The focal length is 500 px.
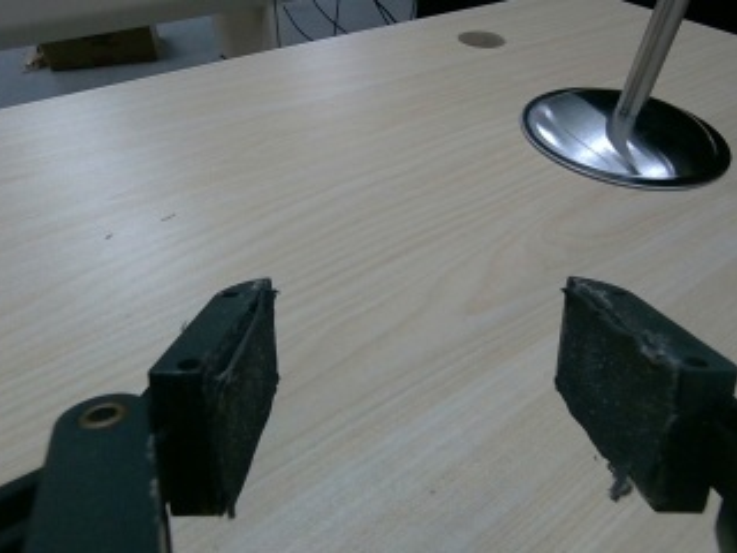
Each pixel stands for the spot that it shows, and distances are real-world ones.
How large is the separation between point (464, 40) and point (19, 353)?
0.467m

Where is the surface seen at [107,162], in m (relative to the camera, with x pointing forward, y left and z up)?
(0.322, 0.167, 0.073)

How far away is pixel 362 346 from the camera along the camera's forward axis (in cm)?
21.7

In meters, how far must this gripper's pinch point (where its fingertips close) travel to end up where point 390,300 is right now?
0.125

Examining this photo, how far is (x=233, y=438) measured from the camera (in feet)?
0.247

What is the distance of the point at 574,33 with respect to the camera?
1.721 feet

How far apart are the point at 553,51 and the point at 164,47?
195.0 cm

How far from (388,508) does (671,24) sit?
32.6cm

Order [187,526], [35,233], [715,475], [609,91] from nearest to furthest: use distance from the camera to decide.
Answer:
[715,475]
[187,526]
[35,233]
[609,91]

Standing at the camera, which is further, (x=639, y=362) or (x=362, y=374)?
(x=362, y=374)

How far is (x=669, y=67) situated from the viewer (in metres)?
0.463

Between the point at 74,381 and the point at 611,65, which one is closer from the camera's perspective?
the point at 74,381

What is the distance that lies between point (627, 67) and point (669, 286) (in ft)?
0.985

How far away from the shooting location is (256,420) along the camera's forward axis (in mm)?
86

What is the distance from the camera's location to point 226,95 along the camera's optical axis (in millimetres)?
397

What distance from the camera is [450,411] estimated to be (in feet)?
0.638

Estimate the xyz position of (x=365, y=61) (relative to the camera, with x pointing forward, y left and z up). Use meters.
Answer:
(0.458, 0.003, 0.197)

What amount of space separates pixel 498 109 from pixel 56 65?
1.959 m

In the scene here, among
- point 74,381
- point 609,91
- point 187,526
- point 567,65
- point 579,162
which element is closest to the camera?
point 187,526

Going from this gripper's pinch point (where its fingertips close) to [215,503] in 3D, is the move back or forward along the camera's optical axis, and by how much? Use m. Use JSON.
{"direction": "back", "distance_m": 0.043}

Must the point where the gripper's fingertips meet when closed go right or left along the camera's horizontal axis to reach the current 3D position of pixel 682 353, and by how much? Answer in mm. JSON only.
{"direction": "right", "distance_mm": 33}

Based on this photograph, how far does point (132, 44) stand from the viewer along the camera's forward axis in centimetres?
181.4

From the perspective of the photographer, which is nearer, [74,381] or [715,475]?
[715,475]

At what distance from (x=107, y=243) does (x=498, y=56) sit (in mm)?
385

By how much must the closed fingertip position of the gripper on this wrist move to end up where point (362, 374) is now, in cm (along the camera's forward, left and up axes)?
(9.3, 1.5, -3.3)

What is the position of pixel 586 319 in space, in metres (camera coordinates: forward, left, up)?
(0.091, -0.040, -0.008)

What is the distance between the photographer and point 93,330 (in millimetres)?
221
